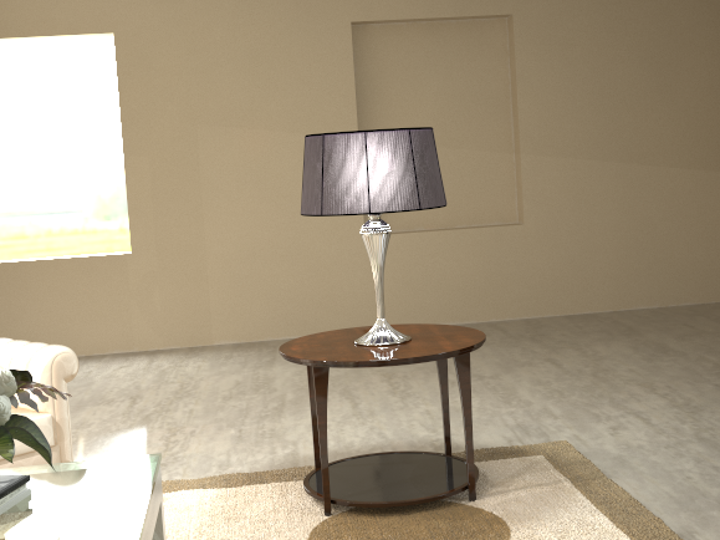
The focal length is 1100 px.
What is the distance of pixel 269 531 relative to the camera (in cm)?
332

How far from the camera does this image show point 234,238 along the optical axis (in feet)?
22.5

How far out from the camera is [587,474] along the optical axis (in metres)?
3.65

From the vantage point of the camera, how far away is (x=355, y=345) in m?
3.56

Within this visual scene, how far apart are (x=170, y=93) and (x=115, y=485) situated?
7.77 feet

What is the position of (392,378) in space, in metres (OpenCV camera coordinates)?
(0.16, 0.54, 5.49)

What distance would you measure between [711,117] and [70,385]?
433 centimetres

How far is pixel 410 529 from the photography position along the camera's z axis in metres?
3.24

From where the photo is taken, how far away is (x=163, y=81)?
6705 millimetres

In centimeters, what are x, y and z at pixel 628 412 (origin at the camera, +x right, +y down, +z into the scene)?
(110, 58, 449)

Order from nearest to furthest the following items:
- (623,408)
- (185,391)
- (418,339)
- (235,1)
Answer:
(418,339), (623,408), (185,391), (235,1)

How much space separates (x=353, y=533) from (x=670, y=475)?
1.11 metres

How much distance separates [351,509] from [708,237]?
4.49 meters

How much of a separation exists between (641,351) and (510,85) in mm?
2164

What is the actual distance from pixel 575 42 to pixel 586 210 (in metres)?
1.08

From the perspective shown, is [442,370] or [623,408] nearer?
[442,370]

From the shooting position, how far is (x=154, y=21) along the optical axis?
6.67 metres

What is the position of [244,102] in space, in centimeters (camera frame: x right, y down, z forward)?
(-71, -103, 677)

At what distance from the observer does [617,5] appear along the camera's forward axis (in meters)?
6.97

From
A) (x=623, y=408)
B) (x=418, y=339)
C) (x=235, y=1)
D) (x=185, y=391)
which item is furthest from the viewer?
(x=235, y=1)

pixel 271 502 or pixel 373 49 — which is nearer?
pixel 271 502

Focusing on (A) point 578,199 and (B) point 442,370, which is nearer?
(B) point 442,370

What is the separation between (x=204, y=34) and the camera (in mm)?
6705
